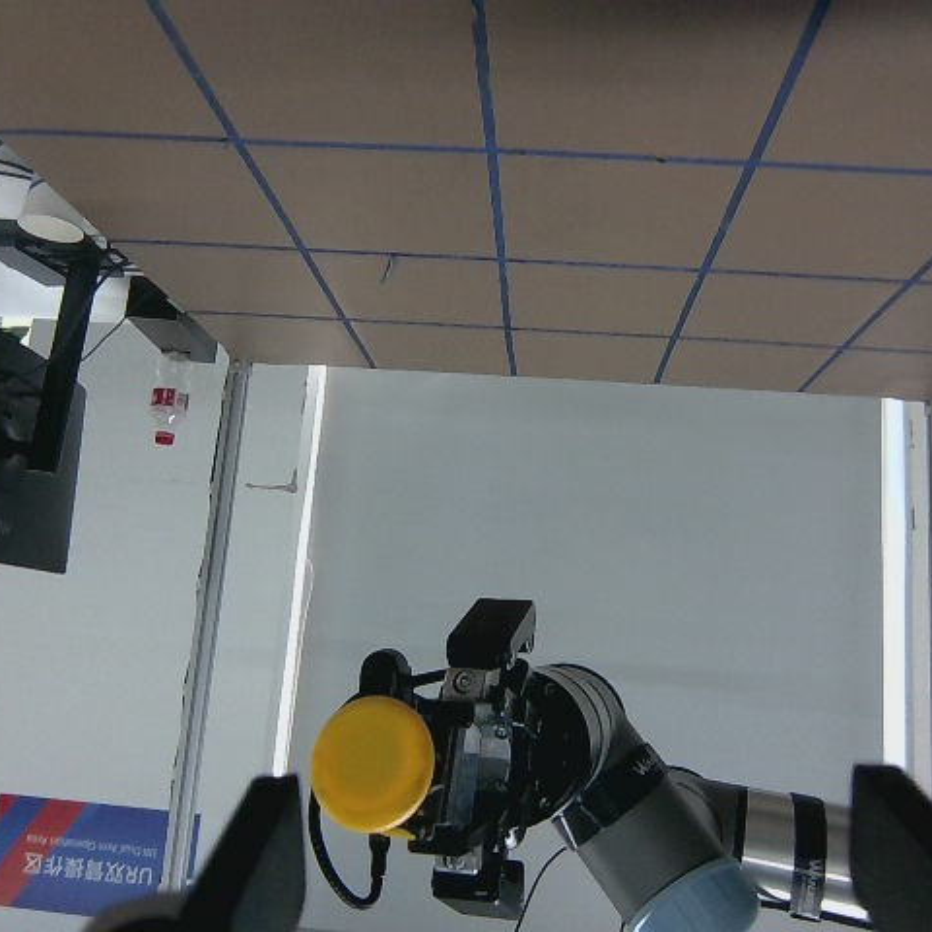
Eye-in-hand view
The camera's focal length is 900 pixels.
**Question:** How wide must the gripper open to fit around the round cap at pixel (373,756) in centimeters? Say it as you would aloud.
**Answer:** six centimetres

